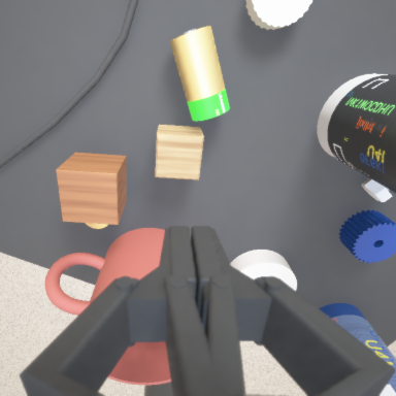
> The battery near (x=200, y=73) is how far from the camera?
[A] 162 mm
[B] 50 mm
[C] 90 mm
[A]
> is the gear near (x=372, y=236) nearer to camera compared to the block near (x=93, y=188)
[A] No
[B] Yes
[A]
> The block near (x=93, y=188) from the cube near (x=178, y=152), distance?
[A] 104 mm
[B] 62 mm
[B]
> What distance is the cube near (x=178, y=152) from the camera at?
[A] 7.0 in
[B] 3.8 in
[A]
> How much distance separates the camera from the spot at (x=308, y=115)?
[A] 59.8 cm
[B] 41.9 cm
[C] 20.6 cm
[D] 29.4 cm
[C]
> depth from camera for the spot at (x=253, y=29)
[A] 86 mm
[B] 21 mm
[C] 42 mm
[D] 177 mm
[D]
